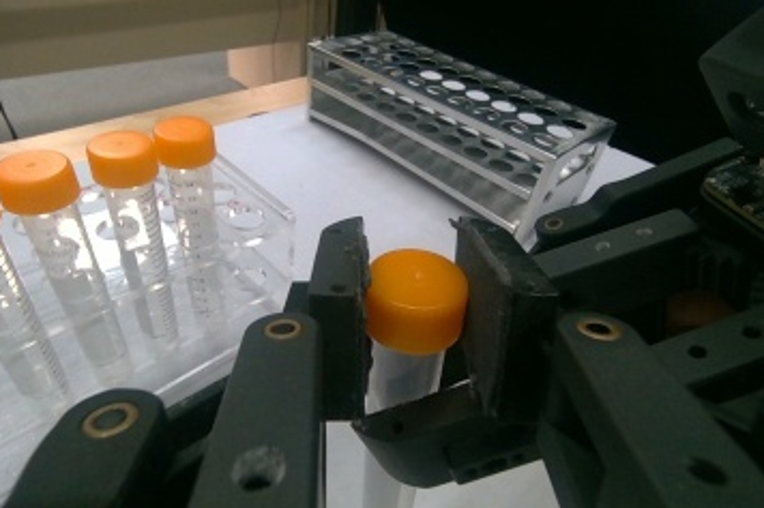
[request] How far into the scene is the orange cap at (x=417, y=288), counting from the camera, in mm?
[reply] 96mm
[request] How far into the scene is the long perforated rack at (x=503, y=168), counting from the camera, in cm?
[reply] 34.0cm
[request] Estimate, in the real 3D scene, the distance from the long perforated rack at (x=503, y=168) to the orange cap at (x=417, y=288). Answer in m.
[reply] 0.269m
